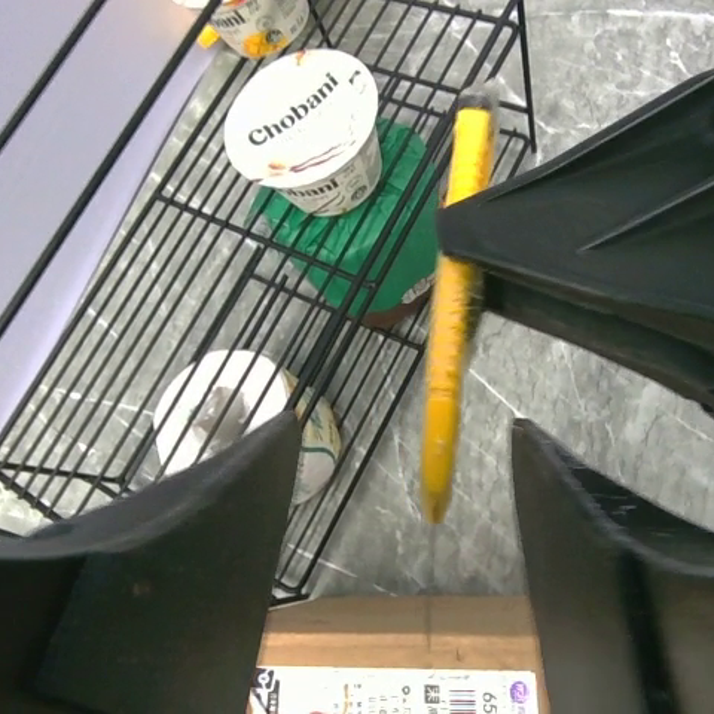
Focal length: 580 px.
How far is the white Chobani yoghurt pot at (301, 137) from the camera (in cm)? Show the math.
Actual size ≈ 9.3 cm
Opposite edges: (303, 51), (303, 210)
Size in the image = 210 − 51 = 159 px
Depth = focal length × actual size / size in the image = 580 × 9.3 / 159 = 33.9 cm
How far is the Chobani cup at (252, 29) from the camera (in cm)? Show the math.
Actual size ≈ 6.1 cm
Opposite edges: (214, 29), (302, 29)
Size in the image = 302 − 214 = 88 px
Depth = focal length × actual size / size in the image = 580 × 6.1 / 88 = 40.2 cm
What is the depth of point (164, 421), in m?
0.390
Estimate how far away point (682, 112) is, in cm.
13.6
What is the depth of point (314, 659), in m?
0.254
